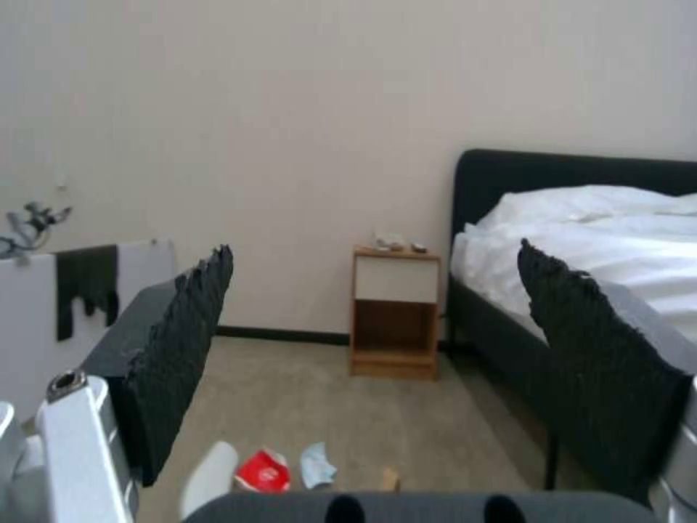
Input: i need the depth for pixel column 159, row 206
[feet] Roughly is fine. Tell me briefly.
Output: 6 ft.
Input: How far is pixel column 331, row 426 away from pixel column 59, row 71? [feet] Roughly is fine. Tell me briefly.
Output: Close to 7 ft.
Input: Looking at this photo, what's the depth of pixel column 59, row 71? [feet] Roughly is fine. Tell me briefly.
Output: Around 6 ft.
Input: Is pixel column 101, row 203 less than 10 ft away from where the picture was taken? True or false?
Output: true
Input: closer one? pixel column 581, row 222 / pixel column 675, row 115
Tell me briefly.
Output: That's pixel column 581, row 222.
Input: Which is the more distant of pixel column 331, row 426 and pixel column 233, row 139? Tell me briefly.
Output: Pixel column 233, row 139.
